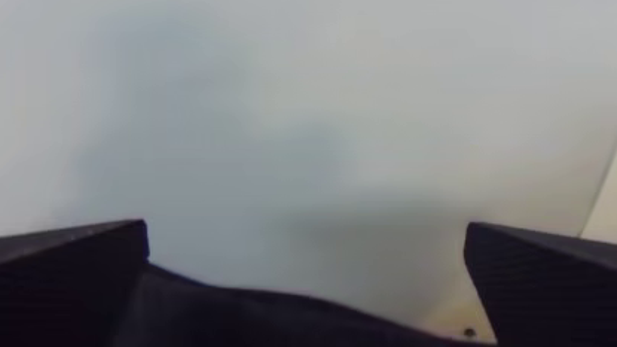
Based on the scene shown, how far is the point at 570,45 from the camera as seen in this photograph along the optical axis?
39.2cm

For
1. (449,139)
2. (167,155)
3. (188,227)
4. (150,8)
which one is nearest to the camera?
(150,8)

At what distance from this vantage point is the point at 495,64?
0.371 metres

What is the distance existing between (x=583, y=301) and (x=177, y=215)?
30.6 cm

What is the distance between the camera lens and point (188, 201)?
34.1 cm

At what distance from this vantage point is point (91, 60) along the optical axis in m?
0.258

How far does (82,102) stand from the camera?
27.0 centimetres

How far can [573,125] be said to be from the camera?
1.509 feet

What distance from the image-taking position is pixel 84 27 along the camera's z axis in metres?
0.245

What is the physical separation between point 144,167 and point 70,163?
4.8 cm

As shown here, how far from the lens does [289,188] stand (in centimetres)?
36.6

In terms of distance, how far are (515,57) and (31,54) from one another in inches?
13.47

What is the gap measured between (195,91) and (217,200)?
86mm

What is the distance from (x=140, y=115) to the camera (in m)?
0.290

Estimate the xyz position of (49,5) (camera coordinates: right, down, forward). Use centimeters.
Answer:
(-13.5, -8.3, 23.1)

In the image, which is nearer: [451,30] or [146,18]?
[146,18]

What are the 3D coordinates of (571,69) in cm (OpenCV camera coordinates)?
(23.9, -8.8, 41.2)

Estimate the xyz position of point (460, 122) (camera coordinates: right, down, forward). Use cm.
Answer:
(12.0, -3.8, 39.3)

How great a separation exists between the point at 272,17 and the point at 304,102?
6.4 centimetres

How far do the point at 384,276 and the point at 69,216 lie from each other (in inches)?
11.28

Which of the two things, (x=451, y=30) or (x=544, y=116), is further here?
(x=544, y=116)

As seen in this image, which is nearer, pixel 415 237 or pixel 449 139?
pixel 449 139

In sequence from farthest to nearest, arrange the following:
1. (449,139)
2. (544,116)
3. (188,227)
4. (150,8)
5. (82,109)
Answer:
(544,116), (449,139), (188,227), (82,109), (150,8)
